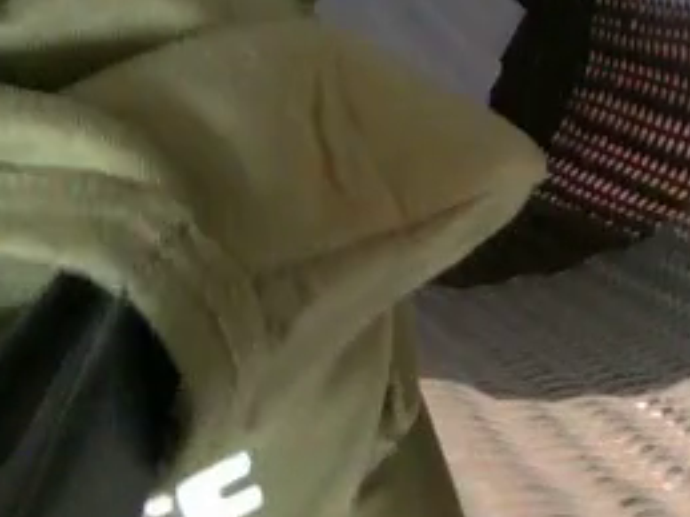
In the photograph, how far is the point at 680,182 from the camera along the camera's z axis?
0.568m

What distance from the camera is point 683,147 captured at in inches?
22.69

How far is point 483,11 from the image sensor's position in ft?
2.200

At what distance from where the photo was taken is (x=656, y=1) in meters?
0.592
